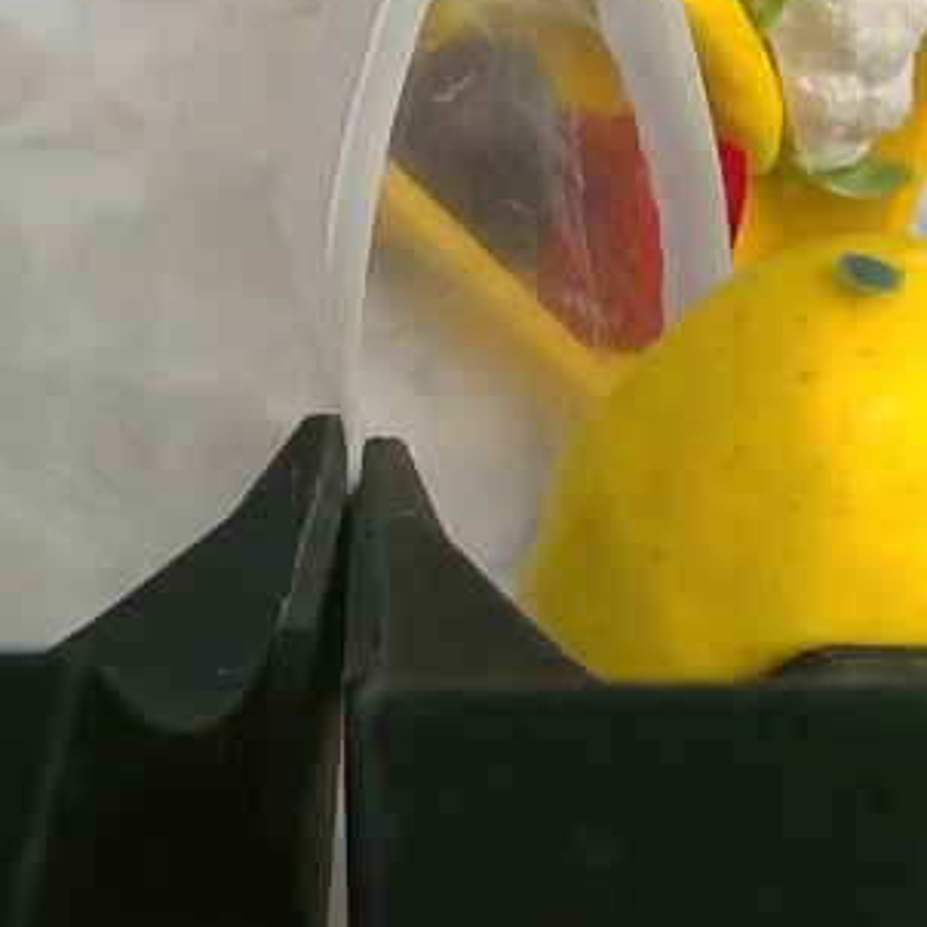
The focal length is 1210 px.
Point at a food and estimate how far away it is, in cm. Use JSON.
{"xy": [824, 465], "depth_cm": 13.1}
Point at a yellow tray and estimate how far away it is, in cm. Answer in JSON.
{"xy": [790, 213], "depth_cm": 54.7}
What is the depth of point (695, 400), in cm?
14.2
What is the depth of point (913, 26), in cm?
48.3
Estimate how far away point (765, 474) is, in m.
0.133
